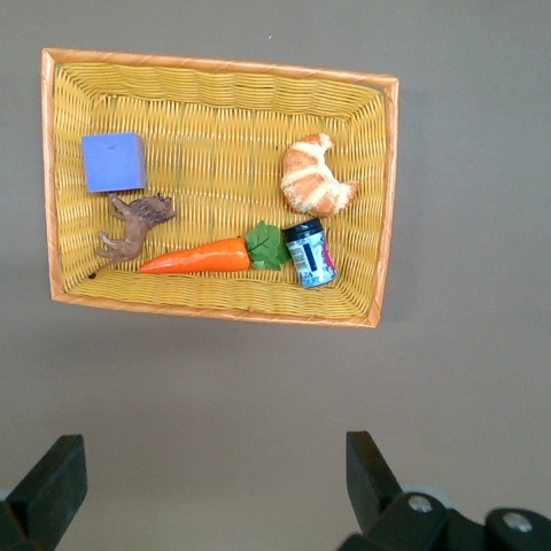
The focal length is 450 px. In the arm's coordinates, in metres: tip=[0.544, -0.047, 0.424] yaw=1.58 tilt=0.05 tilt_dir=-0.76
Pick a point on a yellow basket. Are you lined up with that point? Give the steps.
Yellow basket: pixel (222, 63)
Where the gripper would land: (247, 275)
Offset right in the picture ≈ -0.024 m
Offset up in the picture ≈ 0.236 m
Picture right, in the arm's axes = (cos(yaw), sin(yaw)) = (cos(1.58), sin(1.58)) = (-0.009, 1.000)
Picture up, in the arm's axes = (-sin(yaw), cos(yaw)) = (-1.000, -0.009)
Move = offset right · picture right + offset up · picture up = -0.024 · (-0.009, 1.000) + 0.236 · (-1.000, -0.009) = (-0.236, -0.026) m
Goal = tip + move = (0.544, -0.047) + (-0.236, -0.026) = (0.308, -0.073) m
Length of the move = √((-0.236)² + (-0.026)²) = 0.237 m
Lined up (within 0.02 m)? 0.237 ≥ 0.02, so no
